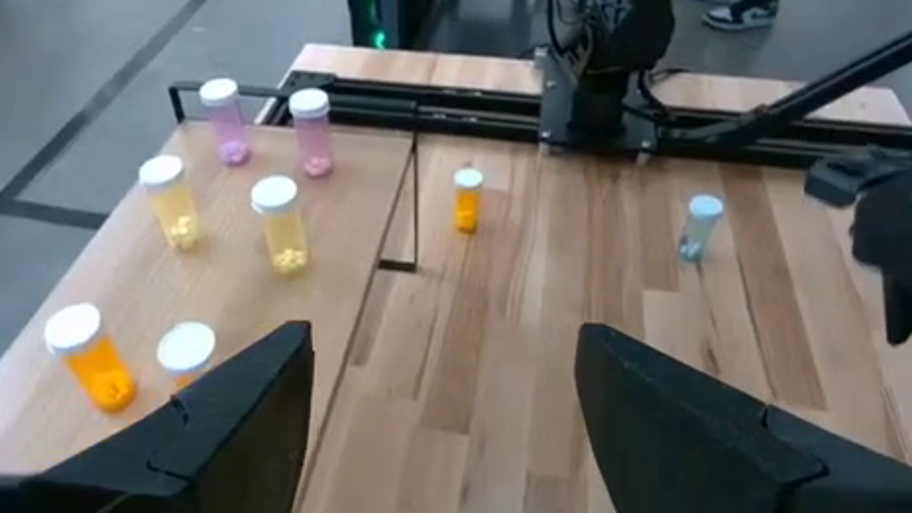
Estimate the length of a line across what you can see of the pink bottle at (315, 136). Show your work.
True size ≈ 6.2 cm
Opposite edges: (306, 91), (323, 176)
Size in the image = sqrt((323 - 306)^2 + (176 - 91)^2) = 87 px
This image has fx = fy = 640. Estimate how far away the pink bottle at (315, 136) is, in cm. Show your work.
Depth = focal length * true size / size in the image = 640 * 6.2 / 87 = 45.6 cm
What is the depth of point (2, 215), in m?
1.918
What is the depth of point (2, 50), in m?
2.651
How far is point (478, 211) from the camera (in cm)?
61.1
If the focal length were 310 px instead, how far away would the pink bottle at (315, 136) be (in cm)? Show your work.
Depth = focal length * true size / size in the image = 310 * 6.2 / 87 = 22.1 cm
